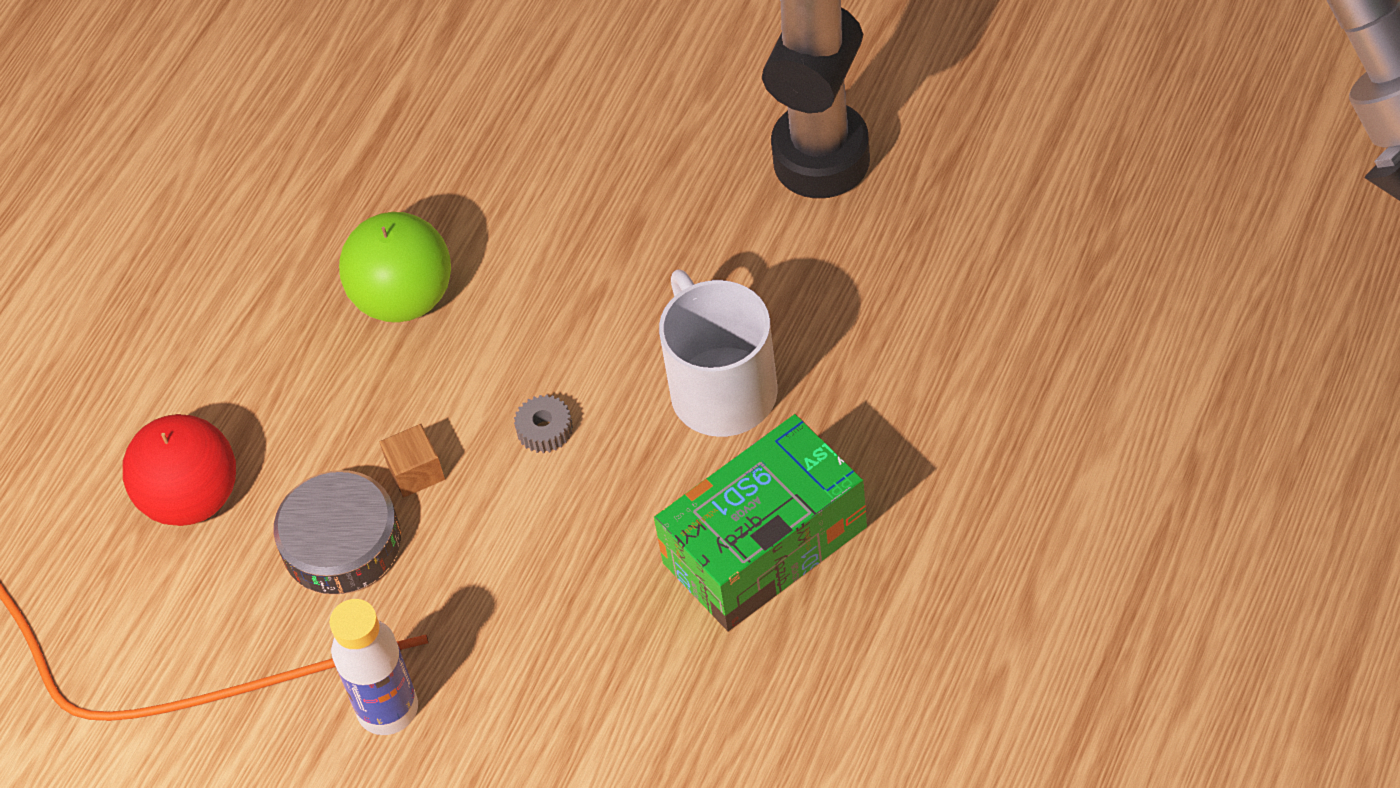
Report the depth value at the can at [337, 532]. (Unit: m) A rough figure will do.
1.9 metres

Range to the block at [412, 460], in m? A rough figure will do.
2.0 metres

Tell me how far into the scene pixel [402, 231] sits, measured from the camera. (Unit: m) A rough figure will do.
2.0 metres

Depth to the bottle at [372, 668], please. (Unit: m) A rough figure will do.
1.8 metres

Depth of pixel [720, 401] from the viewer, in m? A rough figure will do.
2.0 metres

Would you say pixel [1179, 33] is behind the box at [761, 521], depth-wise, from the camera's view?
Yes

